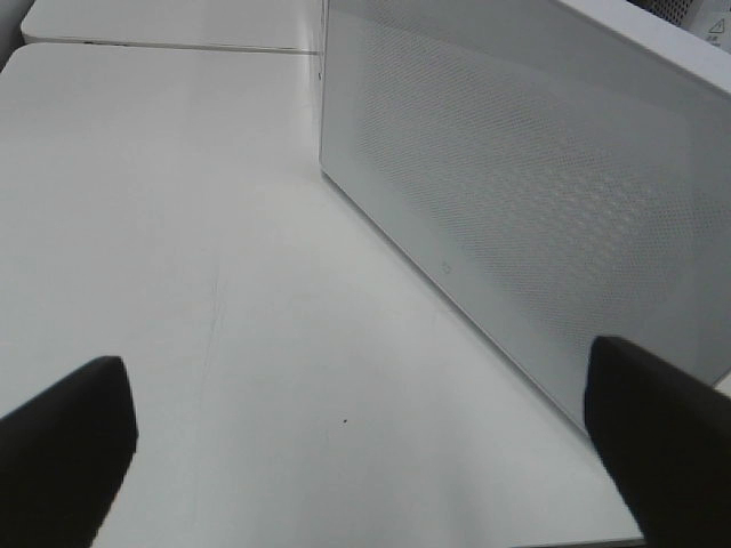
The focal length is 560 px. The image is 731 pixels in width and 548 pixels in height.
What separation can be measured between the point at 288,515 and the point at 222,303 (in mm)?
164

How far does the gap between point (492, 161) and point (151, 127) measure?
1.244 feet

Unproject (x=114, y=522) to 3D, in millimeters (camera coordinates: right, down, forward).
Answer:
(-142, 156, 325)

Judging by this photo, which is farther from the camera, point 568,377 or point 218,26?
point 218,26

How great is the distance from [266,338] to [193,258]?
100 mm

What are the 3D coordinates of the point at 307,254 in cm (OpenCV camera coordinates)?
(-4.6, 0.4, 46.7)

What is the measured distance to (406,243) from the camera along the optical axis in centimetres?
46.0

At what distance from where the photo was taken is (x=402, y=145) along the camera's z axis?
40.0 centimetres

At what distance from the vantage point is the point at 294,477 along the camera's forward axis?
13.67 inches

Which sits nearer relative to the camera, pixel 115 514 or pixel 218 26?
pixel 115 514

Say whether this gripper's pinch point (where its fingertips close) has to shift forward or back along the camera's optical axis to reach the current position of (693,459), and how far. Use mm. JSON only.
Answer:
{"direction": "back", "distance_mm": 33}

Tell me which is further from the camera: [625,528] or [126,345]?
[126,345]

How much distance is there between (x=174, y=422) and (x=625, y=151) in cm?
30.8

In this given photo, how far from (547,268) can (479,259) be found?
0.195ft

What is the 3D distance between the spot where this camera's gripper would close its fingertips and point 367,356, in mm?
288

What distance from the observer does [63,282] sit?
436mm

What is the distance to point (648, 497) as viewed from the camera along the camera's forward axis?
101 millimetres

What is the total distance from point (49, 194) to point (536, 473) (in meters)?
0.45

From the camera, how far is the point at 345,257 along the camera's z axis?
466mm

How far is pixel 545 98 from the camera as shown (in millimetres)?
284

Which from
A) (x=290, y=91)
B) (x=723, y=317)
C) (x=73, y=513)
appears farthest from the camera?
(x=290, y=91)

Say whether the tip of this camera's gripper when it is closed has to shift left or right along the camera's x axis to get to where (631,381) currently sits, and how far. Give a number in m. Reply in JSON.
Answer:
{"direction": "right", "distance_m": 0.049}

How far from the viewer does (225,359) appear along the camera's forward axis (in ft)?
1.31

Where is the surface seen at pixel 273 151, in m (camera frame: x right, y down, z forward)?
(-0.088, -0.096, 0.552)

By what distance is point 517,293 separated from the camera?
36.8 cm

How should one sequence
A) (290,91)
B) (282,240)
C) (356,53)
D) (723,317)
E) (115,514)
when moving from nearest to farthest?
(723,317) → (115,514) → (356,53) → (282,240) → (290,91)

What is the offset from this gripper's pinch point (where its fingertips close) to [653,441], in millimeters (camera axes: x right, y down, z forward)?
(50, 2, -22)
